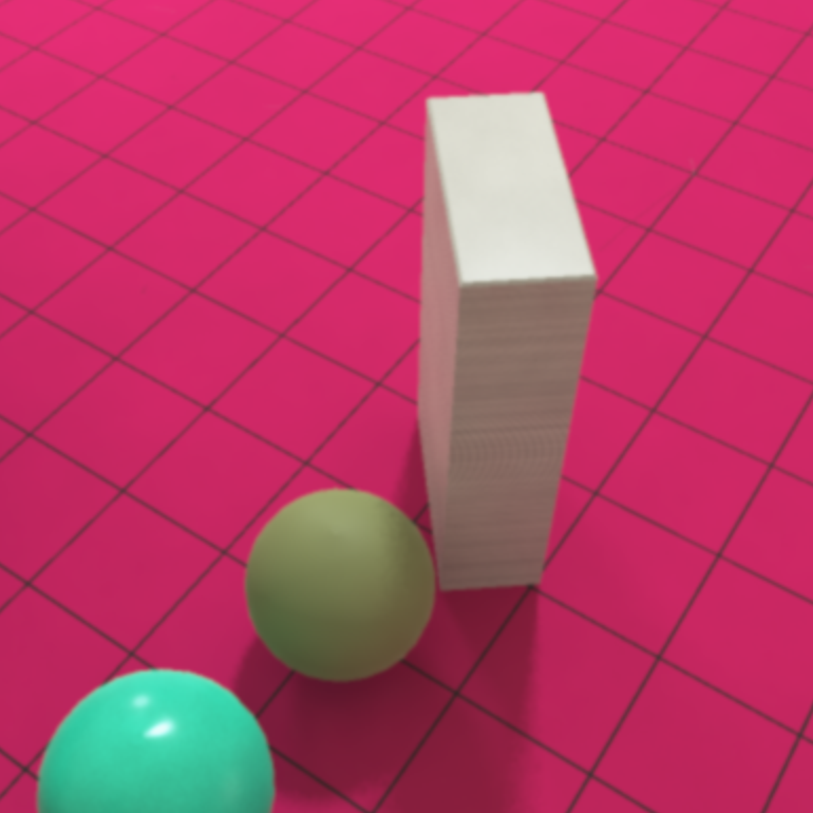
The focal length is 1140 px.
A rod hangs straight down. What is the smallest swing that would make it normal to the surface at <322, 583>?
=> ~34°
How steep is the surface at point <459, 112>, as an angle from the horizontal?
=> ~0°
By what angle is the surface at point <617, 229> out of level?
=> ~0°
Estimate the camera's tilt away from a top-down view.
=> ~41°
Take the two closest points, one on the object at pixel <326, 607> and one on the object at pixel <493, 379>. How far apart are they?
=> ~6 millimetres
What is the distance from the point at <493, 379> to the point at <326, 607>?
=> ~73 millimetres
